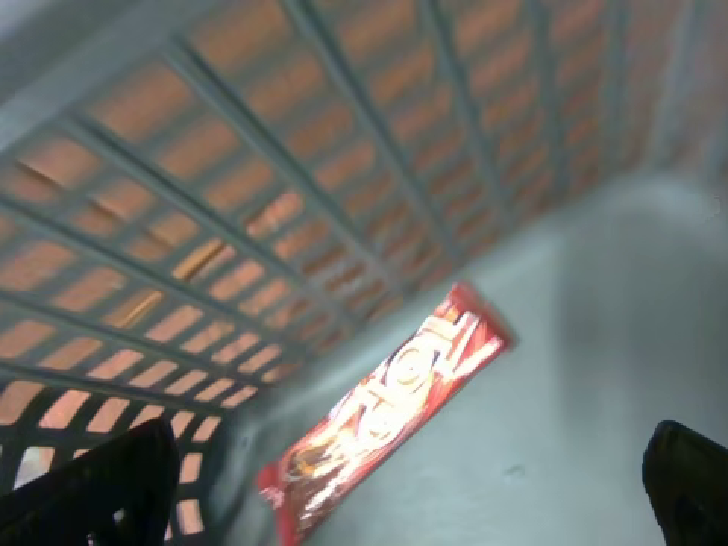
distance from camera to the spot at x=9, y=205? 0.161 metres from the camera.
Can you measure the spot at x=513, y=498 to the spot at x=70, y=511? Approximately 0.237 metres.
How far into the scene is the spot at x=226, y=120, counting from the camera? Depth: 0.164 metres.
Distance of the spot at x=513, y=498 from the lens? 0.257 metres.
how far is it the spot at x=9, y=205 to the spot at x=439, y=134 About 0.152 metres apart.
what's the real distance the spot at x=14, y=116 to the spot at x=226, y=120 Looks like 0.056 metres.
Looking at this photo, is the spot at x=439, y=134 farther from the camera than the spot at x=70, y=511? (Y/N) Y
